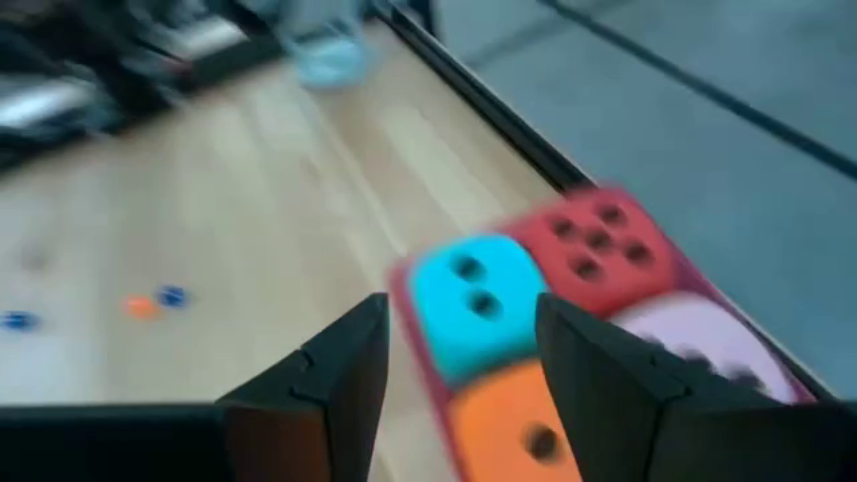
For alignment with the blue die at (477, 285), the direction of travel is right.
Relative to the camera, the blue die at (477, 285) sits at a depth of 26 cm.
